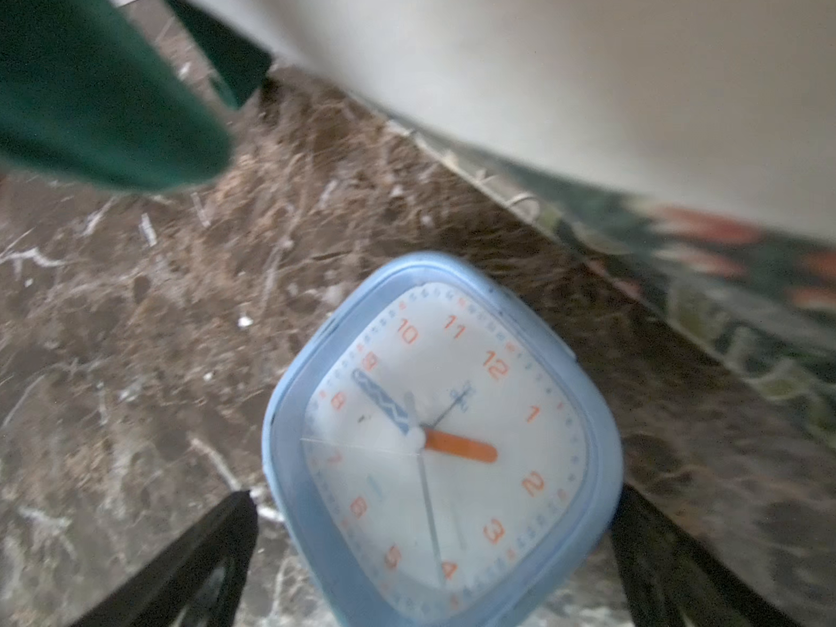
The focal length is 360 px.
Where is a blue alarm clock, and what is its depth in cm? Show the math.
Pixel: (442, 449)
Edge pixels: (314, 576), (559, 338)
Apparent span = √((559 − 314)² + (576 − 338)²) = 342 px
True span ≈ 9.1 cm
Depth = focal length × true span / apparent span = 360 × 9.1 / 342 = 9.6 cm
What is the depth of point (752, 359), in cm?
10.3
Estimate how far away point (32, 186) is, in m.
0.280
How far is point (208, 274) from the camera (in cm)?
19.3
